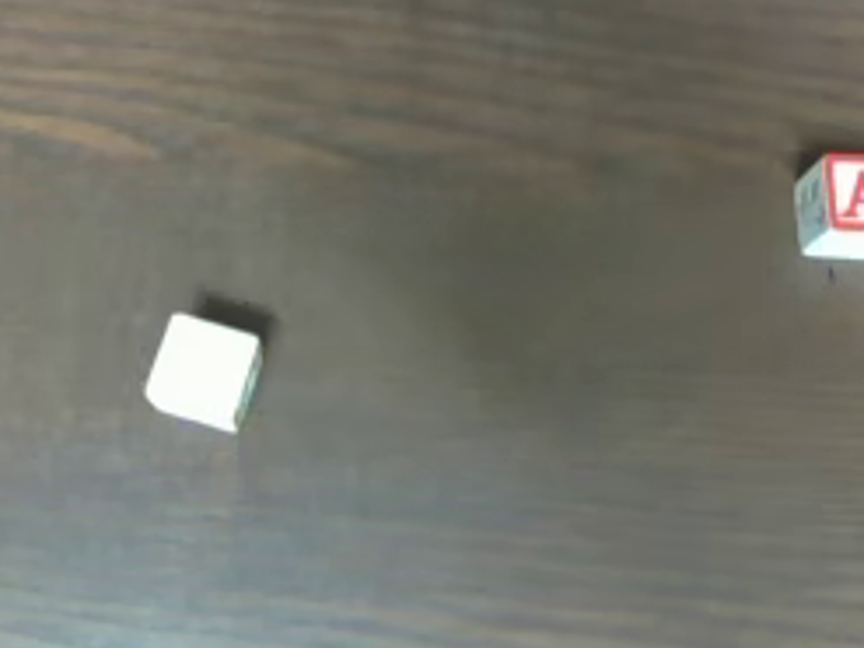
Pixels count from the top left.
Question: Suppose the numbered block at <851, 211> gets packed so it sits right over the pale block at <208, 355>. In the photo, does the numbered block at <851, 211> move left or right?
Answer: Left.

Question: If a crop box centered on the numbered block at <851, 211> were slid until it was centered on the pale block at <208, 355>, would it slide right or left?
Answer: Left.

